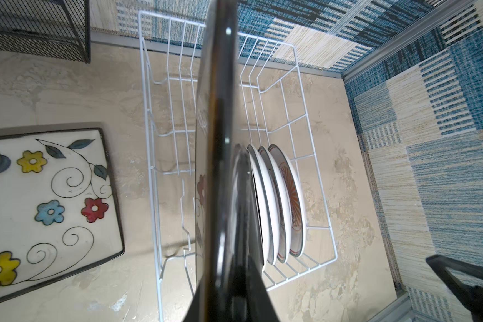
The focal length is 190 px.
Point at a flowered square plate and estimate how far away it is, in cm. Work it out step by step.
Location: (49, 231)
Opposite edges: (35, 133), (50, 282)
Size in pixels = sqrt((50 - 35)^2 + (282 - 133)^2) = 150 px
Physical size ≈ 21.4 cm
Depth = focal length * physical size / size in pixels = 190 * 21.4 / 150 = 27.1 cm
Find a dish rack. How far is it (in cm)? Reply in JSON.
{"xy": [260, 50], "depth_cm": 53.7}
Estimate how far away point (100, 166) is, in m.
0.324
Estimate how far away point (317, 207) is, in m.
0.524
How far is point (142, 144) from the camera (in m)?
0.373
